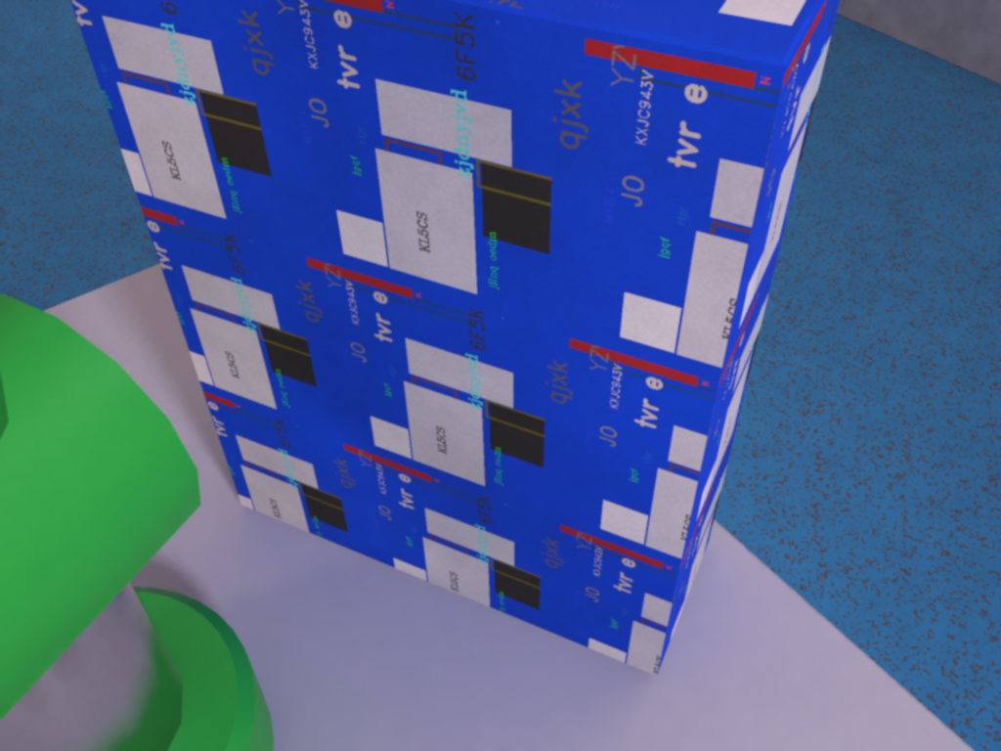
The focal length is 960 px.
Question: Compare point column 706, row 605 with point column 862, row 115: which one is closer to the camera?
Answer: Point column 706, row 605 sits closer.

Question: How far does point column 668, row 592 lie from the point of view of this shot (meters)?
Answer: Roughly 0.264 m.

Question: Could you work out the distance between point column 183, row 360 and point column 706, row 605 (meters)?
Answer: My estimate is 0.233 m.

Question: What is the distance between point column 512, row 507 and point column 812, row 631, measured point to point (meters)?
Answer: Around 0.113 m.

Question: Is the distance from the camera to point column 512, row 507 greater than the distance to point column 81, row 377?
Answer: Yes.

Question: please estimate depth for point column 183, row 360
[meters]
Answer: About 0.400 m from the camera.

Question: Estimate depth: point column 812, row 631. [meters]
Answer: Approximately 0.307 m.

